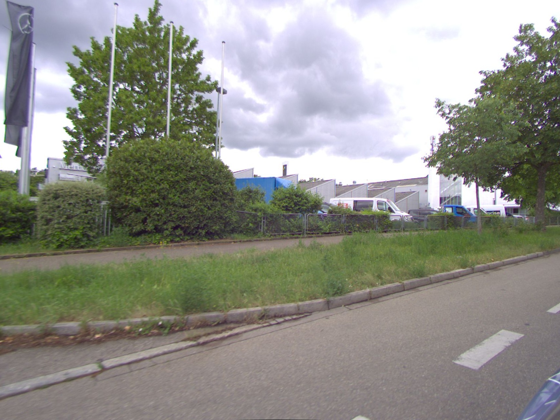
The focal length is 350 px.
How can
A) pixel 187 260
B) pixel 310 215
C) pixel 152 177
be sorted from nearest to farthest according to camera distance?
pixel 187 260 < pixel 152 177 < pixel 310 215

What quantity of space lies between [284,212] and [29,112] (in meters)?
11.9

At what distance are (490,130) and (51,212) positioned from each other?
15.1 m

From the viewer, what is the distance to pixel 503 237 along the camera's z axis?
13363 mm

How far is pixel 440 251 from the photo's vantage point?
390 inches

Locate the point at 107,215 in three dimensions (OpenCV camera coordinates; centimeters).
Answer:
(-582, 17, 1173)

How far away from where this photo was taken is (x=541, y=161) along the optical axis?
19662 millimetres

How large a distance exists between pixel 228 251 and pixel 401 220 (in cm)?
1257

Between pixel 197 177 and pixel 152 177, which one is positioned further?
pixel 197 177

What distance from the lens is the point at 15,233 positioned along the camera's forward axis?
982 centimetres

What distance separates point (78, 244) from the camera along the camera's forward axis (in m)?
9.27

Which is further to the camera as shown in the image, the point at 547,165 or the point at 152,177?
the point at 547,165

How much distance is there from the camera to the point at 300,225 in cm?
1441

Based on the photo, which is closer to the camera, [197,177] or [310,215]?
[197,177]

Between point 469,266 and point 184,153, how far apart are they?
871 cm

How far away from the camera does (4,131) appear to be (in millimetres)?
13816

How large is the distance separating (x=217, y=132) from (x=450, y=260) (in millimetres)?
15061

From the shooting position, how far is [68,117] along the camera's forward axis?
16042mm

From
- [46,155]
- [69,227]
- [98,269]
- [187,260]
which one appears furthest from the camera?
[46,155]

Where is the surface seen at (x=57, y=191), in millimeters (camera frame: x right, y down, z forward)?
(-5843, -471, 9138)

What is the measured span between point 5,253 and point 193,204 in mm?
4849

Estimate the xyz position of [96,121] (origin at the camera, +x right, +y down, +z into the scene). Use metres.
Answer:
(-9.67, -4.50, 18.28)

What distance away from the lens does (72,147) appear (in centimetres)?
1739
